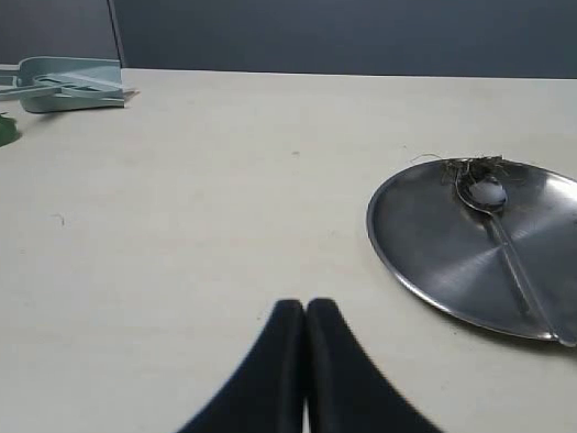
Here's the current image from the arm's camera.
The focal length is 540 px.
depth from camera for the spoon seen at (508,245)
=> 39.3 cm
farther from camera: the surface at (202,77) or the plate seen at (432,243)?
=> the surface at (202,77)
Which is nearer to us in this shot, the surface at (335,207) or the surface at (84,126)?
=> the surface at (335,207)
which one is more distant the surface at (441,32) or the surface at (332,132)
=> the surface at (441,32)
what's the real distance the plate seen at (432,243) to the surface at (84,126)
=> 37.1 cm
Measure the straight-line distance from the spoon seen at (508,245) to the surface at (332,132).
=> 22.0 cm
